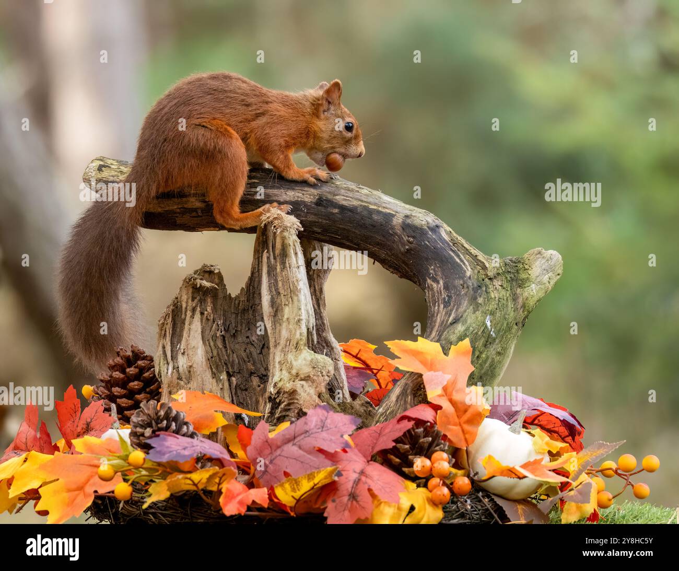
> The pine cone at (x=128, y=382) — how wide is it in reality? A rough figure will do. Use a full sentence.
For the pine cone at (x=128, y=382), the width is 52 millimeters.
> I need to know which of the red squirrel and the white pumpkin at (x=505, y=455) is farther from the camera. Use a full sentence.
Of the pair the red squirrel and the white pumpkin at (x=505, y=455), the one farther out is the red squirrel.
